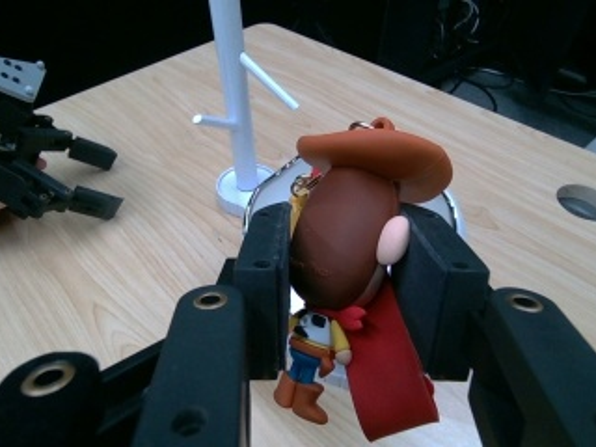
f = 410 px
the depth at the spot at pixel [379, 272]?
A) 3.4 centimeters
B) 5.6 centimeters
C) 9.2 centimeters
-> C
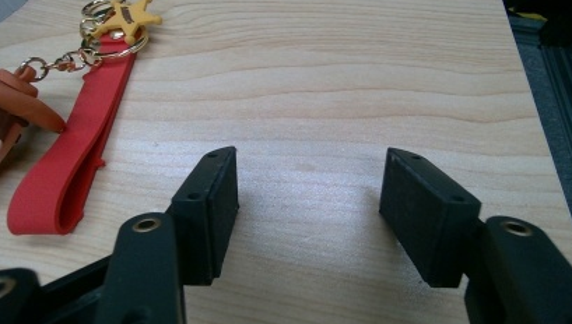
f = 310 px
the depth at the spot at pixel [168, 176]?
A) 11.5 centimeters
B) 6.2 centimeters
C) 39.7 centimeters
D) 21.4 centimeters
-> A
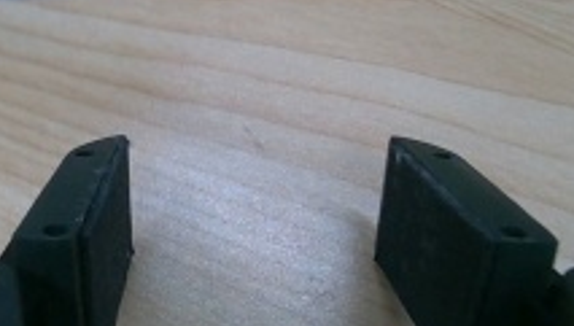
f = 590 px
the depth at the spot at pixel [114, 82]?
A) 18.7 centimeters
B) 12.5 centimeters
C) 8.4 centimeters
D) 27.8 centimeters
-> B
